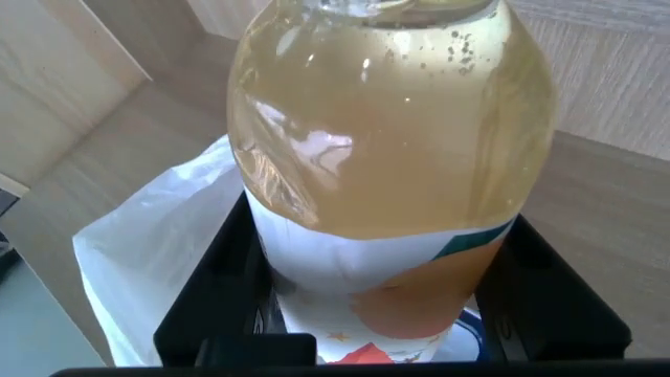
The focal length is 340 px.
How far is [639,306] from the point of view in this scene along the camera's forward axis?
0.268 meters

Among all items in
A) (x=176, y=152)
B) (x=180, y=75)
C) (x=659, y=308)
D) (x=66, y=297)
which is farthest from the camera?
(x=180, y=75)

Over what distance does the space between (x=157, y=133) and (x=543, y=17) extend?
539mm

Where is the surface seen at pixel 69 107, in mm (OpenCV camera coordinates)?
(-423, -133, 554)

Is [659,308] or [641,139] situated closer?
[659,308]

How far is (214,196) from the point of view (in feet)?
1.203

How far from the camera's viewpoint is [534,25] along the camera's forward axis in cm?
30.3

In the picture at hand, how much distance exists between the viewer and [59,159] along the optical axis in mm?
577

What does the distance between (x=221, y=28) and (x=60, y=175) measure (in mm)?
372

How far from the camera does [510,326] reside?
80mm

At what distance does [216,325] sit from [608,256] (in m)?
0.346

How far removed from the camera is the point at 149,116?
23.31 inches

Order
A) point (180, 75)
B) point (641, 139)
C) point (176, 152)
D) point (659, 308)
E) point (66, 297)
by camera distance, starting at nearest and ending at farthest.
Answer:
point (659, 308) < point (641, 139) < point (66, 297) < point (176, 152) < point (180, 75)

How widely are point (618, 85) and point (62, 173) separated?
75.1cm

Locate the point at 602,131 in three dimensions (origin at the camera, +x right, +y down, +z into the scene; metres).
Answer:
(0.272, -0.058, 0.341)

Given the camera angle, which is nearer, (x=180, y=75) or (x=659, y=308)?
(x=659, y=308)

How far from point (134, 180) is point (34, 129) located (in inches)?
7.57

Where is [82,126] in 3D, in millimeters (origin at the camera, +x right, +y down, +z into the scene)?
(-420, -107, 578)

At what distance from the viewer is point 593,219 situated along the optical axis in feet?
1.025

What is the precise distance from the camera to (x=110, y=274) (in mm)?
314

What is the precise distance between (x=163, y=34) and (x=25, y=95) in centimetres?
22.3

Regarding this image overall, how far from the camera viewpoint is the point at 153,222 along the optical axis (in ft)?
1.133
